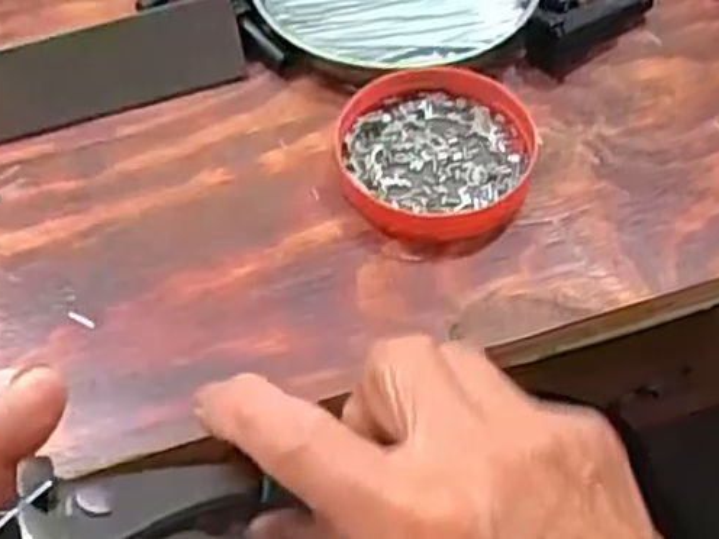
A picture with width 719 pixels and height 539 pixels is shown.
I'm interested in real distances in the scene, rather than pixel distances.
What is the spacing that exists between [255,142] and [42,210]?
0.091m

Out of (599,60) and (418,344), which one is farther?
(599,60)

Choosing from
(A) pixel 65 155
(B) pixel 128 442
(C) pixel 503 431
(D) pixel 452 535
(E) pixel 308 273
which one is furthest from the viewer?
(A) pixel 65 155

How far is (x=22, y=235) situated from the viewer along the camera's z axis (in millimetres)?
391

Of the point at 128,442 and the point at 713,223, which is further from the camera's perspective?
the point at 713,223

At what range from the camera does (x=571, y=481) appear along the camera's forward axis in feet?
0.766

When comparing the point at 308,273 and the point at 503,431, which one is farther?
the point at 308,273

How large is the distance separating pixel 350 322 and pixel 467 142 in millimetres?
101

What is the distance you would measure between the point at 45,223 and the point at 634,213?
23.8 cm

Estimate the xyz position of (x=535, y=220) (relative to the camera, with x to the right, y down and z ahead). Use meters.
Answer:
(0.070, -0.019, 0.387)

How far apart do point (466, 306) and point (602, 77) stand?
14.5 cm

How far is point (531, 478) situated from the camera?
0.749 feet

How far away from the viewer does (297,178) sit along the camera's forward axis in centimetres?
40.2

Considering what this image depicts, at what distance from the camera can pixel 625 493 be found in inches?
9.63

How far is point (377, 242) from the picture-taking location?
383 millimetres

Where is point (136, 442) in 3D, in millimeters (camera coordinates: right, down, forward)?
(-76, 59, 334)

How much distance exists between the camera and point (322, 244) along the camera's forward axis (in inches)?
15.09

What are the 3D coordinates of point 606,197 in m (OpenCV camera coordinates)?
(0.101, -0.029, 0.395)

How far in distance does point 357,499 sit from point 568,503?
0.051m

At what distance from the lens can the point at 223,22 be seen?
44.1 centimetres

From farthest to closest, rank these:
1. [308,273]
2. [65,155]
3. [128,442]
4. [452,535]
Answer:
1. [65,155]
2. [308,273]
3. [128,442]
4. [452,535]

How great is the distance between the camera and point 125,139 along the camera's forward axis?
425 mm
